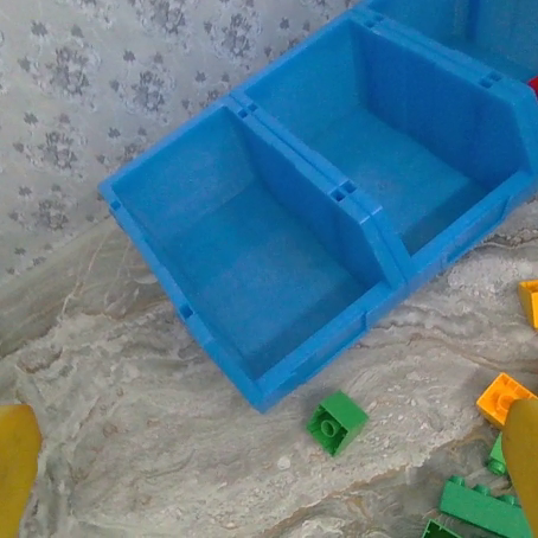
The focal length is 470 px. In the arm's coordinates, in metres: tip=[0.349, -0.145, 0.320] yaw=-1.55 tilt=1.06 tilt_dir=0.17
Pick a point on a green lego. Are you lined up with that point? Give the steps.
Green lego: at (339, 420)
Where the gripper would land if it went straight down: (378, 526)
Error right in the picture ≈ -0.018 m
Error up in the picture ≈ 0.068 m
Picture right, in the arm's axes = (cos(yaw), sin(yaw)) = (cos(-1.55), sin(-1.55)) = (0.021, -1.000)
Picture up, in the arm's axes = (-sin(yaw), cos(yaw)) = (1.000, 0.021)
Move = error right × picture right + error up × picture up = -0.018 × (0.021, -1.000) + 0.068 × (1.000, 0.021) = (0.068, 0.019) m
Goal = tip + move = (0.349, -0.145) + (0.068, 0.019) = (0.417, -0.126) m
Length of the move = √(0.068² + 0.019²) = 0.071 m
Lined up (within 0.02 m)? 0.071 ≥ 0.02, so no
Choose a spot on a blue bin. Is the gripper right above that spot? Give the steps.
Blue bin: at (339, 179)
Where the gripper would land if it went straight down: (378, 526)
Error right in the picture ≈ 0.010 m (measured in the arm's xy plane; from this camera angle, the point appears left of the landing spot)
Error up in the picture ≈ 0.225 m
Picture right, in the arm's axes = (cos(yaw), sin(yaw)) = (cos(-1.55), sin(-1.55)) = (0.021, -1.000)
Picture up, in the arm's axes = (-sin(yaw), cos(yaw)) = (1.000, 0.021)
Move = error right × picture right + error up × picture up = 0.010 × (0.021, -1.000) + 0.225 × (1.000, 0.021) = (0.225, -0.005) m
Goal = tip + move = (0.349, -0.145) + (0.225, -0.005) = (0.574, -0.150) m
Length of the move = √(0.225² + (-0.005)²) = 0.225 m
Lined up (within 0.02 m)? 0.225 ≥ 0.02, so no
